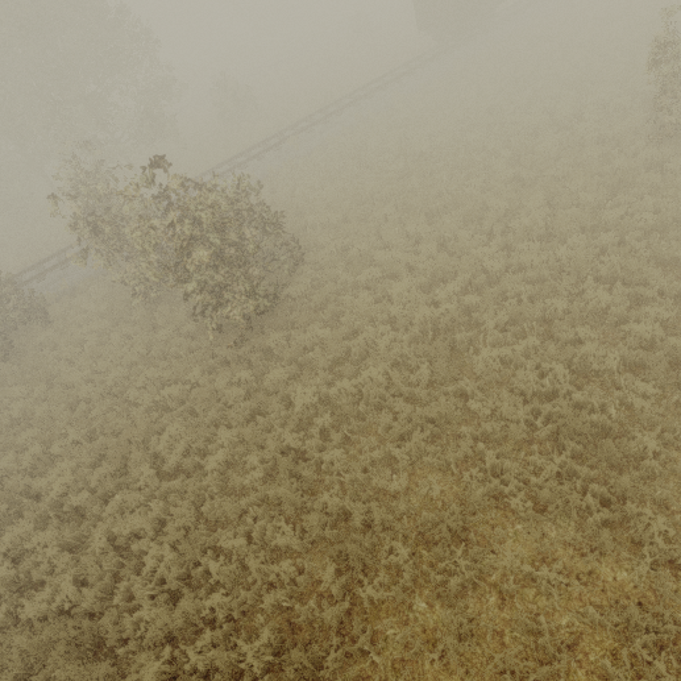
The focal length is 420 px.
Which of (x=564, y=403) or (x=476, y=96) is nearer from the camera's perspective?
(x=564, y=403)

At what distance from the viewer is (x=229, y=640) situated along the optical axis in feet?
21.6

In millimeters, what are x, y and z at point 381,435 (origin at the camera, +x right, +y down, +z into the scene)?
(852, 1945, 8455)

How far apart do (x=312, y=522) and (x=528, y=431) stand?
412cm

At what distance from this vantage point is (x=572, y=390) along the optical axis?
24.6ft

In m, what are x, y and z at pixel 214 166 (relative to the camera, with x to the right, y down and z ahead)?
(-6.47, -8.95, 22.79)

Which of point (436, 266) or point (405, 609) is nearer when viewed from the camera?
point (405, 609)

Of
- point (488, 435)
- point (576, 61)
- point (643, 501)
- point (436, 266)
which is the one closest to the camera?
point (643, 501)

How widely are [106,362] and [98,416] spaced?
1.90 metres

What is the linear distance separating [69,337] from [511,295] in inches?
561

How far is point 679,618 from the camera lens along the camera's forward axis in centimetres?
475

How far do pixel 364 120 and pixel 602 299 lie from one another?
58.2ft

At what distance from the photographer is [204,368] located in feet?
38.2

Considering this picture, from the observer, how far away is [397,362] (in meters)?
9.77

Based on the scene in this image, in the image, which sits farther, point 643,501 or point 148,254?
point 148,254

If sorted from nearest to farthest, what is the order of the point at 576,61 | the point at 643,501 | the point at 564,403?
1. the point at 643,501
2. the point at 564,403
3. the point at 576,61

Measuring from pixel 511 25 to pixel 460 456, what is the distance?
29599 millimetres

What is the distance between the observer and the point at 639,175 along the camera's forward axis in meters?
11.7

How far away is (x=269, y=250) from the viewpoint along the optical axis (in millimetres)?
13901

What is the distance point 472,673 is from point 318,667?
2.19 m

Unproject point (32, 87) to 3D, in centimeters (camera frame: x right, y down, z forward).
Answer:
(-1751, -1438, 2599)

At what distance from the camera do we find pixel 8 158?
3095 centimetres

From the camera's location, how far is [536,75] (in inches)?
766
